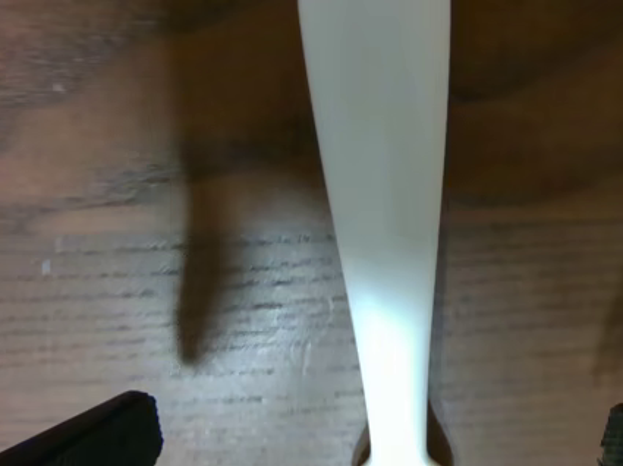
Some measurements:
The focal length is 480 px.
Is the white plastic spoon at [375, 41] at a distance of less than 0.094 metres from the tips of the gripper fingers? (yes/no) yes
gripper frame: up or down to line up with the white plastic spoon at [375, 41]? up
